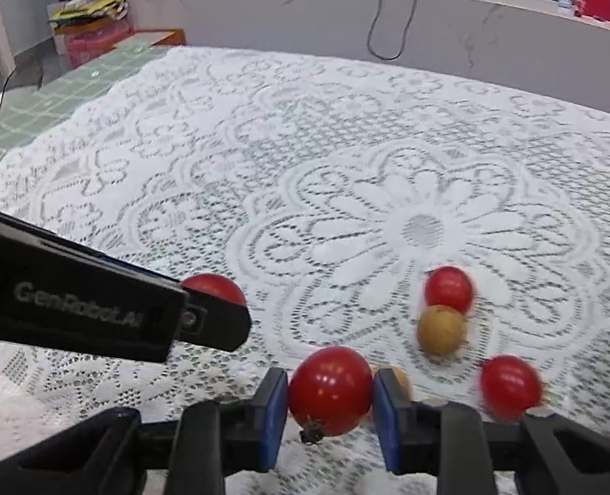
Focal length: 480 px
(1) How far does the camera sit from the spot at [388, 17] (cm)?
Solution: Roughly 148.5 cm
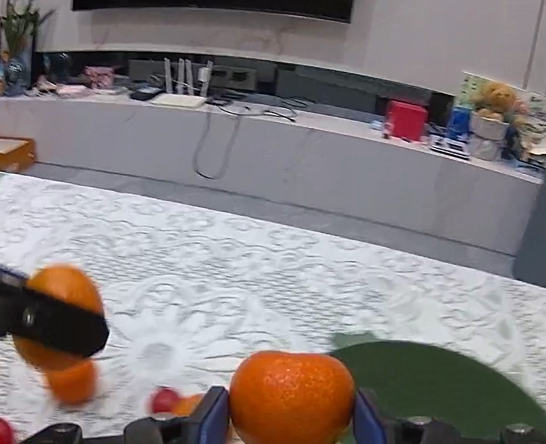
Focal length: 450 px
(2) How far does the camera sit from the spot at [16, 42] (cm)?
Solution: Roughly 188.1 cm
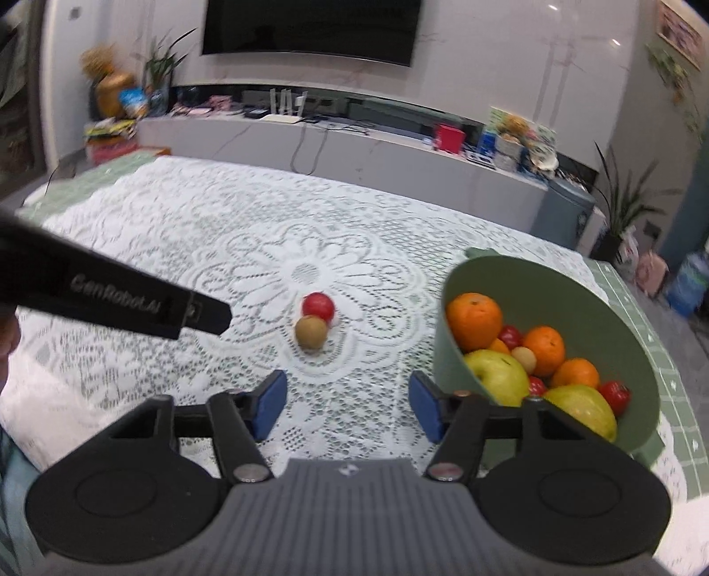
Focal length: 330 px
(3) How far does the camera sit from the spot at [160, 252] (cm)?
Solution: Roughly 33.7 cm
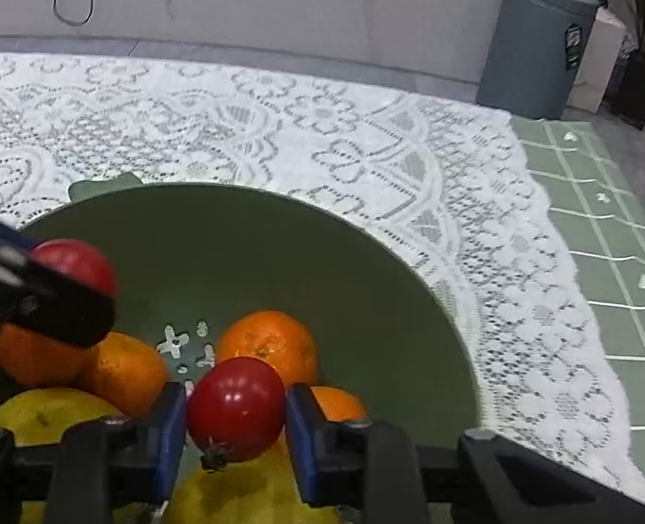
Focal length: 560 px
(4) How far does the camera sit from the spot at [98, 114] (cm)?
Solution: Roughly 43.3 cm
